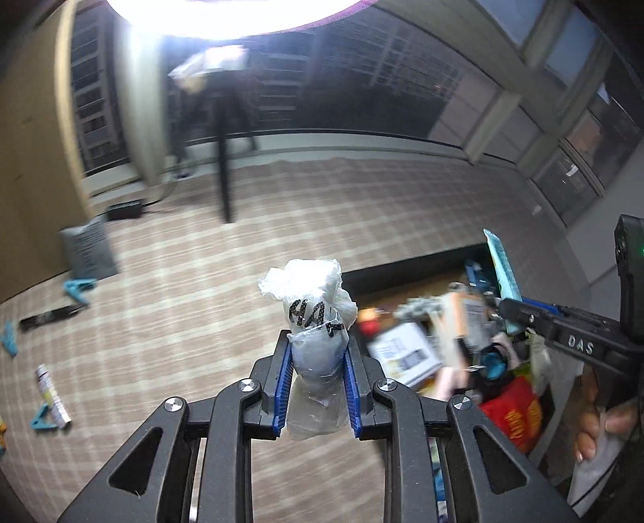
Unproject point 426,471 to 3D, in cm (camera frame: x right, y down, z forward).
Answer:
(2.6, 4.8, 4.1)

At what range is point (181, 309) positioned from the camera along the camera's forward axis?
0.763 feet

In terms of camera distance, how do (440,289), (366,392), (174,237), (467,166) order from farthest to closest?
(467,166) > (440,289) > (174,237) > (366,392)

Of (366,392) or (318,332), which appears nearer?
(366,392)

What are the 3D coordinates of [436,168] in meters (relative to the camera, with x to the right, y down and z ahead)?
(0.300, -0.268, 0.541)

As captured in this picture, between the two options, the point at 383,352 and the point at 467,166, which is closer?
the point at 383,352

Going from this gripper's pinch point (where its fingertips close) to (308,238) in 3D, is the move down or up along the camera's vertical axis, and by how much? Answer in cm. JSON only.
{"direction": "up", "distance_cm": 8.0}

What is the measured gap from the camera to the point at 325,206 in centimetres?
35.8

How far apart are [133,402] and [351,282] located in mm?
266

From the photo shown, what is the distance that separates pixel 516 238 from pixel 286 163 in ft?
2.052

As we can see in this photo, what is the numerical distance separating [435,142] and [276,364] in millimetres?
739

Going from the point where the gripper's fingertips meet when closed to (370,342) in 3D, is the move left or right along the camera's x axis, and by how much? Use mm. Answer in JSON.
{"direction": "right", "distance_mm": 53}

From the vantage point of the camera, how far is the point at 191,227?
0.283 metres

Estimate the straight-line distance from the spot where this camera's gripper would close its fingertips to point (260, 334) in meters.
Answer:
0.131

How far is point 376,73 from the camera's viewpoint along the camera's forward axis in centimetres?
34.6

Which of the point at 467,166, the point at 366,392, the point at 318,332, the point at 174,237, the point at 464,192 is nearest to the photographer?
the point at 366,392

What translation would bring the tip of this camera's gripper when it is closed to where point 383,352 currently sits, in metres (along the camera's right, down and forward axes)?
(0.065, 0.044, 0.103)

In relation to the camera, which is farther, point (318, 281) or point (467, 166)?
point (467, 166)

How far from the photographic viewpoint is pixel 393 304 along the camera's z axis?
30.1cm

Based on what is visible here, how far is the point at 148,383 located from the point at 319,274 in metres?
0.214

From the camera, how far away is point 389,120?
0.466 m

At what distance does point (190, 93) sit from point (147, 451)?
11.55 inches

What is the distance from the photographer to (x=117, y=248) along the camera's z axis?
23.8 centimetres

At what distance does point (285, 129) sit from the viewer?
1.304 ft

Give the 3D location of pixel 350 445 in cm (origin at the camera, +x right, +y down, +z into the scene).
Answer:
(3.2, 17.5, 20.8)

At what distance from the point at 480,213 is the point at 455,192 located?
0.082m

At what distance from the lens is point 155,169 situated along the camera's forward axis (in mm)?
287
